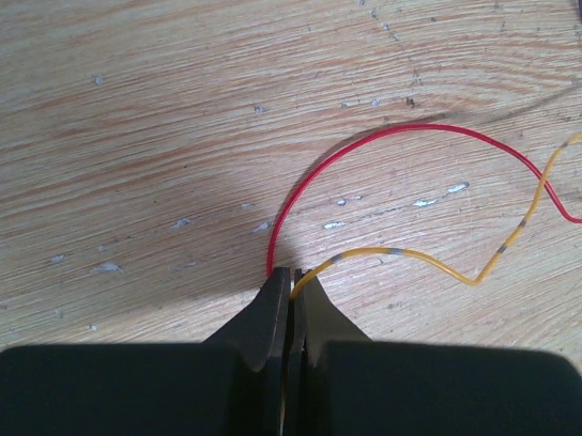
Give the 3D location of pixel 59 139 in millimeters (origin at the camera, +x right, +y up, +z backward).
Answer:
(-64, 22, -116)

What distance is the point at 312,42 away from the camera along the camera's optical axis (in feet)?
0.422

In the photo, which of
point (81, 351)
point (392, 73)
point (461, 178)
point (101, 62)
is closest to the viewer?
point (81, 351)

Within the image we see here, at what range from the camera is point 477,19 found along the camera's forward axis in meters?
0.143

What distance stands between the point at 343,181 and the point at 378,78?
0.036 m

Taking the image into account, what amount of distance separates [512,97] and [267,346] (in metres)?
0.138

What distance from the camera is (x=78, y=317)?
0.135 m

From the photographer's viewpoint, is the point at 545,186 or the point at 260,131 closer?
the point at 260,131

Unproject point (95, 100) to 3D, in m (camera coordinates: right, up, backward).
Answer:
(-0.054, 0.032, -0.116)

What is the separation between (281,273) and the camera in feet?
0.439

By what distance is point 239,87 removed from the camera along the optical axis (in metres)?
0.126

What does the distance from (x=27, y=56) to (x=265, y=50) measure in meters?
0.063

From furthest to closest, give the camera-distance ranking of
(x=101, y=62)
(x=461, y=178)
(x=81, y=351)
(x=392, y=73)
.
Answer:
1. (x=461, y=178)
2. (x=392, y=73)
3. (x=101, y=62)
4. (x=81, y=351)

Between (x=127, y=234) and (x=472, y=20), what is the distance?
5.27 inches

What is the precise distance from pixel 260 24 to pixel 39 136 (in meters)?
0.069

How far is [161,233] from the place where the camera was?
0.134m

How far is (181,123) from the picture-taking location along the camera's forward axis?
125 millimetres

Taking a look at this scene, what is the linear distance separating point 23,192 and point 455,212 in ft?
0.495

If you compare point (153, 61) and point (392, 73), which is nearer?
point (153, 61)

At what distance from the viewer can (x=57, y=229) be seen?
0.124 meters

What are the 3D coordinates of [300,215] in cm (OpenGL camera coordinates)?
(0.3, 0.1, -14.8)

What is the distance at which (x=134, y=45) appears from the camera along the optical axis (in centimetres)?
11.4
